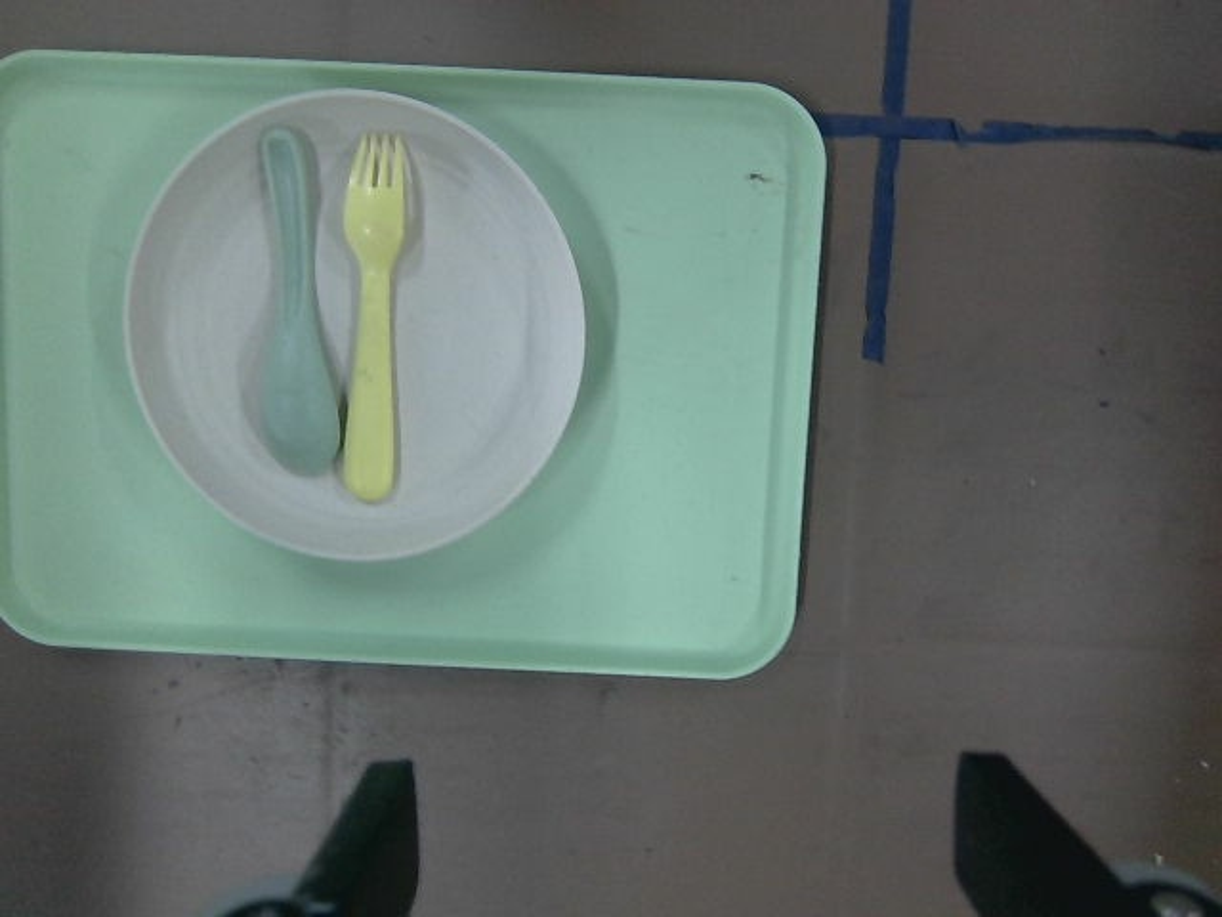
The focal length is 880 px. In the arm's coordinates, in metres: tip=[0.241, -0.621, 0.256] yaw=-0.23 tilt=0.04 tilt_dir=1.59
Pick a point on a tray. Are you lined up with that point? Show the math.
Tray: at (646, 554)
Spot straight below the gripper: (648, 553)
Error right in the image ≈ -0.002 m
Error up in the image ≈ -0.001 m
Image right, in the arm's axes = (cos(yaw), sin(yaw)) = (cos(-0.23), sin(-0.23)) = (0.974, -0.228)
Image up, in the arm's axes = (-sin(yaw), cos(yaw)) = (0.228, 0.974)
Move = error right · image right + error up · image up = -0.002 · (0.974, -0.228) + (-0.001) · (0.228, 0.974) = (-0.002, -0.001) m
New position = tip + move = (0.241, -0.621) + (-0.002, -0.001) = (0.239, -0.622) m
Length of the move = √((-0.002)² + (-0.001)²) = 0.002 m
Lined up (within 0.02 m)? 0.002 < 0.02, so yes
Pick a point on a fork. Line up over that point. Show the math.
Fork: at (375, 205)
Spot straight below the gripper: (648, 553)
Error right in the image ≈ -0.117 m
Error up in the image ≈ 0.157 m
Image right, in the arm's axes = (cos(yaw), sin(yaw)) = (cos(-0.23), sin(-0.23)) = (0.974, -0.228)
Image up, in the arm's axes = (-sin(yaw), cos(yaw)) = (0.228, 0.974)
Move = error right · image right + error up · image up = -0.117 · (0.974, -0.228) + 0.157 · (0.228, 0.974) = (-0.078, 0.180) m
New position = tip + move = (0.241, -0.621) + (-0.078, 0.180) = (0.163, -0.441) m
Length of the move = √((-0.078)² + 0.180²) = 0.196 m
Lined up to begin with (within 0.02 m)? 0.196 ≥ 0.02, so no
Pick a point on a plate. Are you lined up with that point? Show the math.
Plate: at (489, 314)
Spot straight below the gripper: (648, 553)
Error right in the image ≈ -0.071 m
Error up in the image ≈ 0.112 m
Image right, in the arm's axes = (cos(yaw), sin(yaw)) = (cos(-0.23), sin(-0.23)) = (0.974, -0.228)
Image up, in the arm's axes = (-sin(yaw), cos(yaw)) = (0.228, 0.974)
Move = error right · image right + error up · image up = -0.071 · (0.974, -0.228) + 0.112 · (0.228, 0.974) = (-0.044, 0.125) m
New position = tip + move = (0.241, -0.621) + (-0.044, 0.125) = (0.197, -0.496) m
Length of the move = √((-0.044)² + 0.125²) = 0.133 m
Lined up (within 0.02 m)? 0.133 ≥ 0.02, so no
